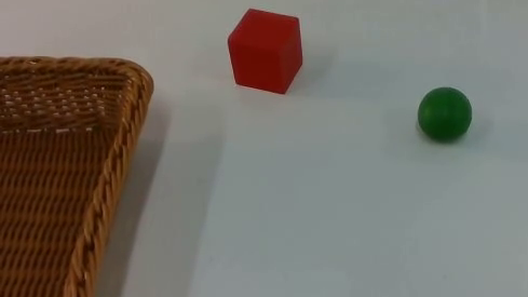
<question>If a line-scan sensor read this frame column by column starting from the right edge, which would it capture first, the green ball or the red cube at 265,44?</question>
<answer>The green ball</answer>
<question>To stack the green ball on top of the red cube at 265,44, which way across the picture must the green ball be moved, right or left?</question>
<answer>Left</answer>
<question>If the screen darkens row by row starting at the bottom, which of the red cube at 265,44 or the green ball goes dark first?</question>
<answer>The green ball</answer>
